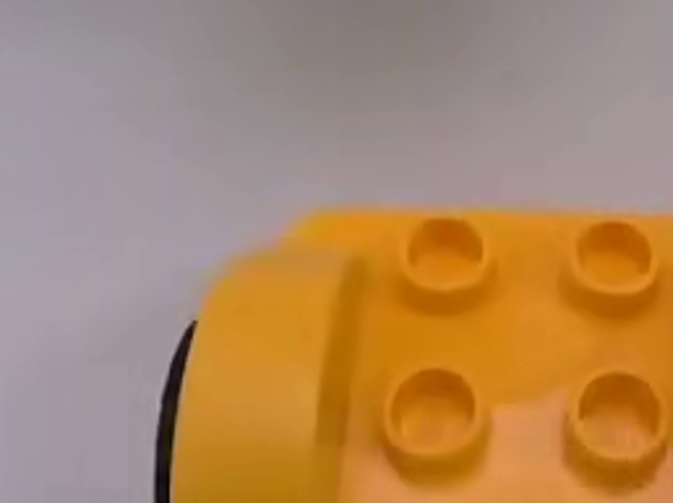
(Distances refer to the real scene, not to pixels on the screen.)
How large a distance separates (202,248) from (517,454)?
0.06 metres

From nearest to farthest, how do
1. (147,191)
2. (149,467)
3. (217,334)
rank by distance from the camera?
(217,334), (149,467), (147,191)

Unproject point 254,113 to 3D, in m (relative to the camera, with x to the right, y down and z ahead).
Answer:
(-0.011, -0.019, 0.143)

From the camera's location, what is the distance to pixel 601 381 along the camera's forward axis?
0.09 m

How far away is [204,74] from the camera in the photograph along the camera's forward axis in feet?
0.48

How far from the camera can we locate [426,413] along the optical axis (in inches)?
3.52

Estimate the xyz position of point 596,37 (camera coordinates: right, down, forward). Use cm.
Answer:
(3.7, -3.1, 14.3)

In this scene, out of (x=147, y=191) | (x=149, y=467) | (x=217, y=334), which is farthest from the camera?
(x=147, y=191)

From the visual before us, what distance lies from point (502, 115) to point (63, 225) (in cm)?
5.8

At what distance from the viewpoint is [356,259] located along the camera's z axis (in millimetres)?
95

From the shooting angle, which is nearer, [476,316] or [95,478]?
[476,316]

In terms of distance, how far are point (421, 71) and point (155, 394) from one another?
5.7 centimetres

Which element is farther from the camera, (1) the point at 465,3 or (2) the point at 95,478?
(1) the point at 465,3

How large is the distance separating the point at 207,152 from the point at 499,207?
4.0cm

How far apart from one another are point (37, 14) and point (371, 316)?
0.292 feet

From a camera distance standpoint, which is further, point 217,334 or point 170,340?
point 170,340

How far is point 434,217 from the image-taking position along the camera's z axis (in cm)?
10.0

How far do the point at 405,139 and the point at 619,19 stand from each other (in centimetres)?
3.8

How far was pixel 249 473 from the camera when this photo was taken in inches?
3.19

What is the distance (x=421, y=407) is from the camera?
0.09 meters

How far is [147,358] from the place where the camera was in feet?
0.41

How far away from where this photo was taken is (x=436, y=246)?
0.10 meters

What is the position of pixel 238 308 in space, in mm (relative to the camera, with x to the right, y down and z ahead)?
(-8, 5, 88)
